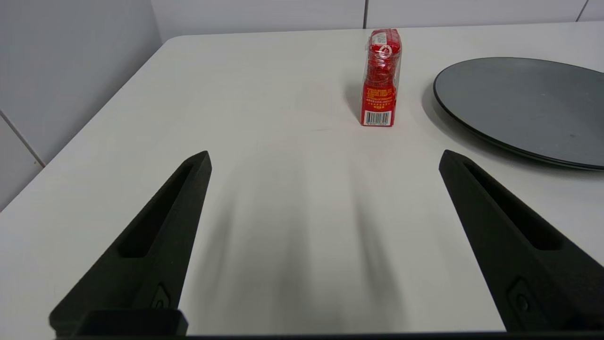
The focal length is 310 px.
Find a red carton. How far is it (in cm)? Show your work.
Location: (382, 70)
Edges: (375, 125), (387, 29)
Size in pixels = sqrt((387 - 375)^2 + (125 - 29)^2) = 97 px
Physical size ≈ 9.3 cm
Depth = focal length * physical size / size in pixels = 310 * 9.3 / 97 = 29.7 cm
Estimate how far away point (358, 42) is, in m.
0.531
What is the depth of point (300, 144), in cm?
31.0
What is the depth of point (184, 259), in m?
0.091
